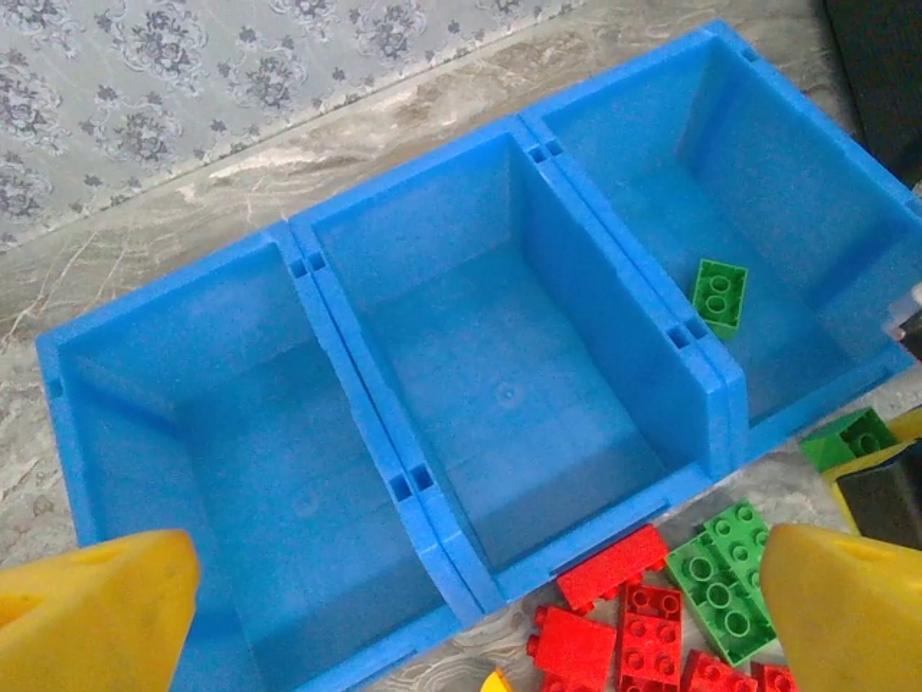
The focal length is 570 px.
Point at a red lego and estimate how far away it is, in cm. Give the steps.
Pixel: (594, 580)
Edge pixels: (566, 598), (663, 540)
Apparent span = sqrt((663 - 566)^2 + (598 - 540)^2) = 113 px
Actual span: about 6.3 cm
Distance = focal length * actual span / apparent span = 570 * 6.3 / 113 = 31.8 cm
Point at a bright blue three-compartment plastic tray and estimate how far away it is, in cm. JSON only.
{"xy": [293, 410], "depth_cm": 39.5}
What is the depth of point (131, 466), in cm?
31.7
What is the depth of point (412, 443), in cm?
26.8
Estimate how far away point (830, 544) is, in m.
0.079
